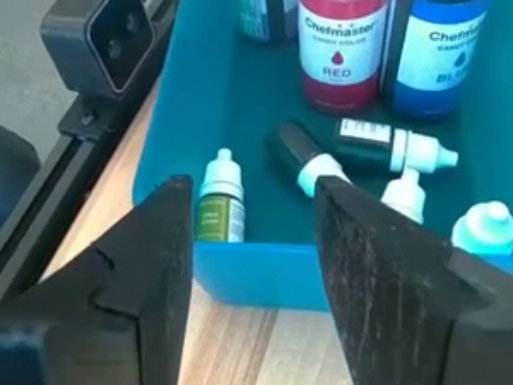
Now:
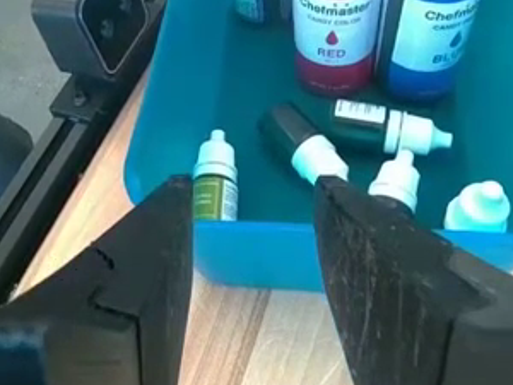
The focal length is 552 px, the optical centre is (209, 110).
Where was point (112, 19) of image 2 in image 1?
[119, 39]
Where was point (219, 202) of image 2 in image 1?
[226, 222]
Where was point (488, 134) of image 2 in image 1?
[492, 152]
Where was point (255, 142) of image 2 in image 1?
[261, 161]
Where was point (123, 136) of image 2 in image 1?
[131, 154]
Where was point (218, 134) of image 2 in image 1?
[224, 153]
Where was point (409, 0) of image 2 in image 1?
[413, 21]
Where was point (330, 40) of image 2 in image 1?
[336, 59]
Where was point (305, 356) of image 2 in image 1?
[312, 376]
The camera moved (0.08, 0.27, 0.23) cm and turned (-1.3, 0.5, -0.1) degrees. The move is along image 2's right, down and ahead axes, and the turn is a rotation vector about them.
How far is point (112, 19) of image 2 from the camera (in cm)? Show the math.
In image 1: (119, 39)
Lens distortion: small
Corrected for the turn = (119, 39) rotated by (1.3, -0.5, 0.1) degrees = (114, 26)
Disparity in y = 26 − 19 = 7 px, too small to triangulate
Estimated depth ≈ 25.1 cm
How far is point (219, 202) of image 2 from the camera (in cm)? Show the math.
In image 1: (226, 222)
Lens distortion: small
Corrected for the turn = (226, 222) rotated by (1.3, -0.5, 0.1) degrees = (221, 209)
Disparity in y = 209 − 202 = 7 px, too small to triangulate
Estimated depth ≈ 20.6 cm
